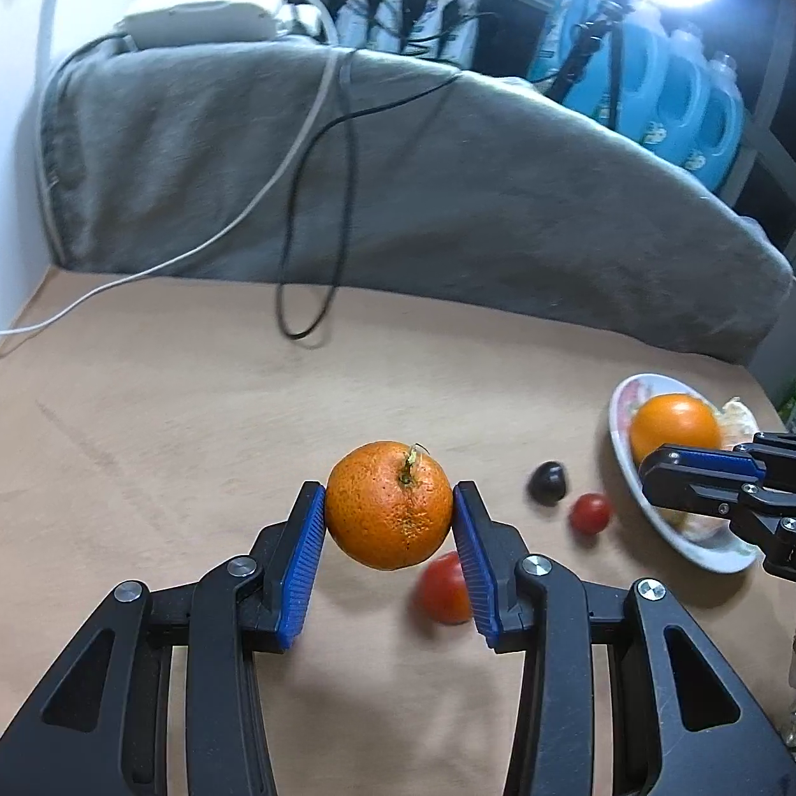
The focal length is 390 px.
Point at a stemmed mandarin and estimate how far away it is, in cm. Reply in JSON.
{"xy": [389, 504], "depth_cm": 10.5}
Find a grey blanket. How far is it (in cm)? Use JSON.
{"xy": [397, 178], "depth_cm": 24.8}
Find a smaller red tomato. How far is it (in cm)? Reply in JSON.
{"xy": [590, 513], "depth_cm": 19.3}
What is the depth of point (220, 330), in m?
0.25
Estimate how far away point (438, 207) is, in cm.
26.6
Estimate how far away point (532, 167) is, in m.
0.24
